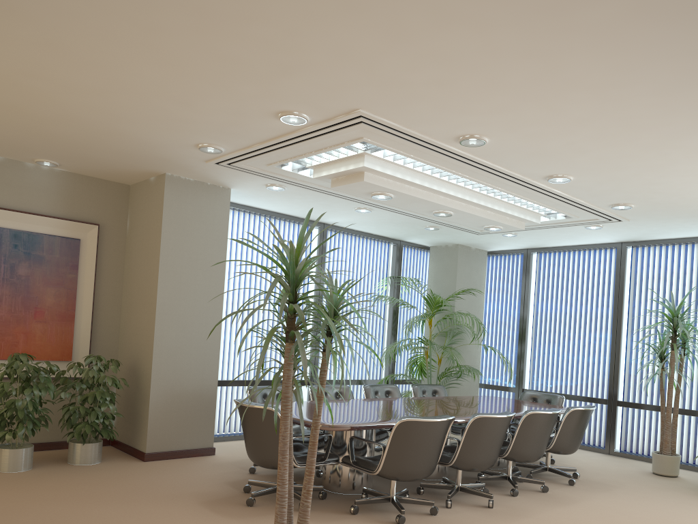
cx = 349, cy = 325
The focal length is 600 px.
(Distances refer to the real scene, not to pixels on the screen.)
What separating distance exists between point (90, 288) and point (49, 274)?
45cm

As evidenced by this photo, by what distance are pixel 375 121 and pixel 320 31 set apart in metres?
1.30

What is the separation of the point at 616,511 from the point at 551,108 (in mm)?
3702

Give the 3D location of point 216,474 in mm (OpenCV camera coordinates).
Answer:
(-1312, 1468, 5949)

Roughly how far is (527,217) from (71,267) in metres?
5.17

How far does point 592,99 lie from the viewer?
12.4ft

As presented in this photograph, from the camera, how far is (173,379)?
21.3ft

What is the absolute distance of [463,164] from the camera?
5.28 metres

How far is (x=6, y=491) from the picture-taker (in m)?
4.93

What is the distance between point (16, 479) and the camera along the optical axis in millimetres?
5285

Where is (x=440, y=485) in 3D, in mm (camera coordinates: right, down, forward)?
(862, 1498, 5652)

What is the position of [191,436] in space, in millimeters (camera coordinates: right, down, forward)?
(-1743, 1218, 6641)

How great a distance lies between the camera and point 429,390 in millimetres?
8193

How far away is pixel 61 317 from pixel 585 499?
5.79 meters

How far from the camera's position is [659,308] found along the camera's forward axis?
8299 millimetres

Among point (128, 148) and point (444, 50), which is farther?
point (128, 148)

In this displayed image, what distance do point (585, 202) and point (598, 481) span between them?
122 inches

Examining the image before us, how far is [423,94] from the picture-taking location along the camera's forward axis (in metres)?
3.87

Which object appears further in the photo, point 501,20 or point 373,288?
point 373,288

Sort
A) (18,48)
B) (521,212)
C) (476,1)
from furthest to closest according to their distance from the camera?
(521,212)
(18,48)
(476,1)

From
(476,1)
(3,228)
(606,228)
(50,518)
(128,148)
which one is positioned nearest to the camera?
(476,1)

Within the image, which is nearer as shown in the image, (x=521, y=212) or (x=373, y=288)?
(x=521, y=212)

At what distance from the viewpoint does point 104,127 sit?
4.96 meters
